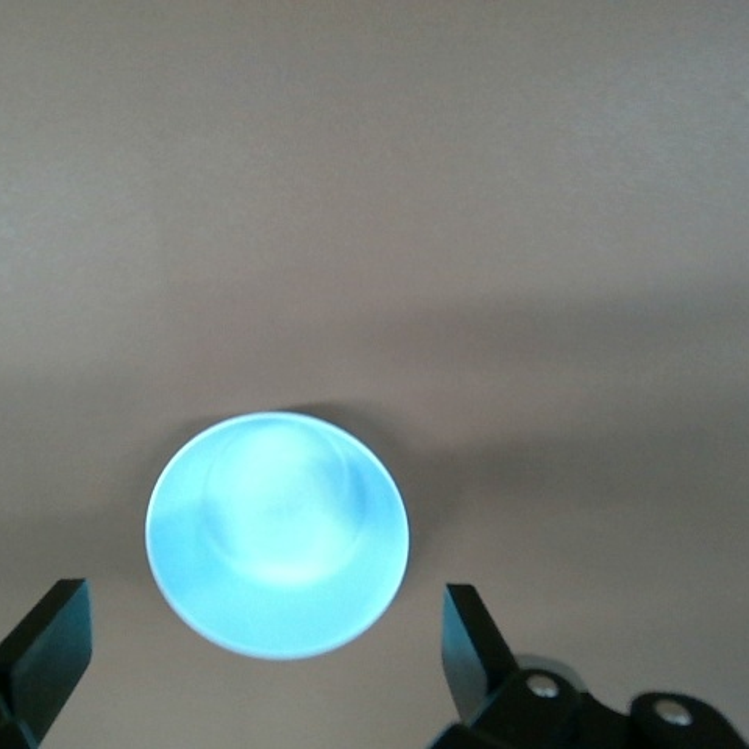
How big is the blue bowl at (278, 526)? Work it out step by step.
Physical size: about 12.1 cm
Opposite edges: (145, 536), (408, 536)
Size in the image = 408 - 145 = 263 px
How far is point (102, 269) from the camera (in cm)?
29.7
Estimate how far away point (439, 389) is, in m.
0.30
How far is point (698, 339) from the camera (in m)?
0.29
